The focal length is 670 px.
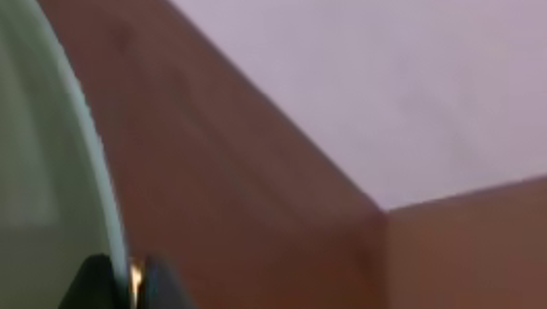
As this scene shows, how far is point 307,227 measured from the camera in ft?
2.170

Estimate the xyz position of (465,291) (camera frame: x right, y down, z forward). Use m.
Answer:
(0.188, 0.136, 0.772)

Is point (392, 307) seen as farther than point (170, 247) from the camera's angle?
Yes

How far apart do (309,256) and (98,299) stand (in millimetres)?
580

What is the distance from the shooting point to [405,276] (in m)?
0.803

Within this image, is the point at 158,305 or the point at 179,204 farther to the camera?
the point at 179,204

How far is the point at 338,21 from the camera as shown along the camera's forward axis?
59.1 cm

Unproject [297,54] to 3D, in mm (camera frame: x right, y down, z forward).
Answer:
(20, -90, 622)

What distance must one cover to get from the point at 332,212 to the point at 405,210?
0.474 ft

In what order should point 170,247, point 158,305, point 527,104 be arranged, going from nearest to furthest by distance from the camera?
1. point 158,305
2. point 170,247
3. point 527,104

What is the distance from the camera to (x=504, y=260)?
0.769 metres

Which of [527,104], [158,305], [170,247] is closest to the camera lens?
[158,305]

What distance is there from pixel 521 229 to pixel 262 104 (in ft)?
1.010

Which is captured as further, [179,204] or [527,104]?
[527,104]

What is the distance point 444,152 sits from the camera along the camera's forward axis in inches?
29.54

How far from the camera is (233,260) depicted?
0.547 meters

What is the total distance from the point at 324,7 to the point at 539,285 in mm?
363

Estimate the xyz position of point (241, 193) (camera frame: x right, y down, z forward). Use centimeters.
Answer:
(-2.9, 3.3, 58.4)

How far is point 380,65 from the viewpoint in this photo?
2.090ft

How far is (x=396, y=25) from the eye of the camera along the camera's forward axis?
599mm

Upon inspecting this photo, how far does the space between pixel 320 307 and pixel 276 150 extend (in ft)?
0.470

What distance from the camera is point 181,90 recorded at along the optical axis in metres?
0.549

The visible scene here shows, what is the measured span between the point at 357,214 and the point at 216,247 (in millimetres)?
267
